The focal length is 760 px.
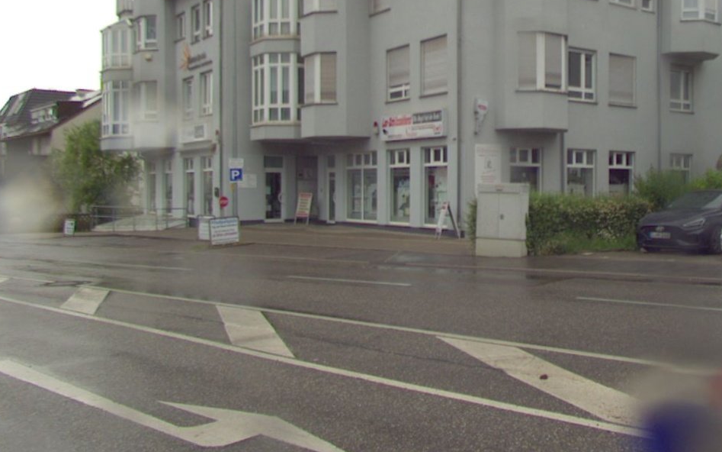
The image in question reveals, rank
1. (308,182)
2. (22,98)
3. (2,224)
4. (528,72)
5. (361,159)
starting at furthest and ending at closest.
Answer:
1. (22,98)
2. (2,224)
3. (308,182)
4. (361,159)
5. (528,72)

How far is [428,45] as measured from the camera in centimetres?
2317

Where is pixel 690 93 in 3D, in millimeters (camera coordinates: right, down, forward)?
(12378, -4828, 27220)

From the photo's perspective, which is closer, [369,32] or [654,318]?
[654,318]

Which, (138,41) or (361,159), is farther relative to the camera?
(138,41)

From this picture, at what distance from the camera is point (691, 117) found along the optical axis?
27096mm

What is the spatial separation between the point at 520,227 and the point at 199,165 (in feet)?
61.1

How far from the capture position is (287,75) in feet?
91.1

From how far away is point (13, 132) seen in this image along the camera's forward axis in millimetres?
74666

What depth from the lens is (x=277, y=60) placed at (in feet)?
91.4

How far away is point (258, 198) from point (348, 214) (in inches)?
153

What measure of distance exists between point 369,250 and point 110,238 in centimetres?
1439

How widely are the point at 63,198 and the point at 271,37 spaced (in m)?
28.3

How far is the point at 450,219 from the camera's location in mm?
22135

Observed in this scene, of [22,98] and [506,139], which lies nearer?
[506,139]

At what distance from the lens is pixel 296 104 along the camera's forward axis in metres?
27.5

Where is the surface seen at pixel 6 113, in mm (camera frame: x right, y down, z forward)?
(-35091, -11078, 80536)

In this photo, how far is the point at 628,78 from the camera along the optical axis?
998 inches

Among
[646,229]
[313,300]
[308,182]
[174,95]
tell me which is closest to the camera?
[313,300]

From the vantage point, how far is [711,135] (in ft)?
91.2

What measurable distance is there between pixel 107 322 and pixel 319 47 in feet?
57.5

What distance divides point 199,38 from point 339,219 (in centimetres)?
946

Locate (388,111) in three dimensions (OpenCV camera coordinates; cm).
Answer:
(95, -367, 2514)
